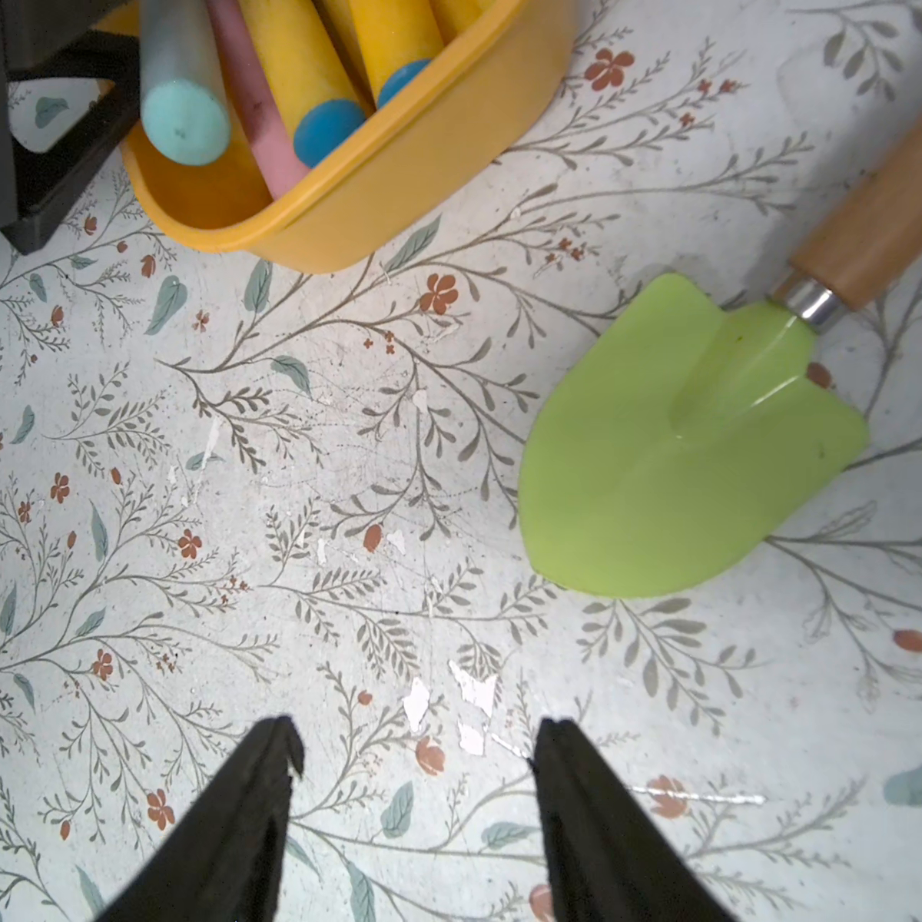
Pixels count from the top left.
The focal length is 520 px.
Operator: How far left or right should I steer the arm to line up with the shovel, in inches? Digits only. Positive means left.
Robot: -3.3
Operator: Relative to the gripper, how far over to the left or right is the wooden handle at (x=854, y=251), in inches? Digits only. Use signs: + is left.
Robot: -4.4
Operator: remaining gripper advance to the shovel, in inches? Digits only.
Robot: 3.4
Operator: In the gripper's frame of reference, is the shovel up or down from the jaws' axis, and how much, in inches? Digits only. Positive means up.
Robot: 0.7
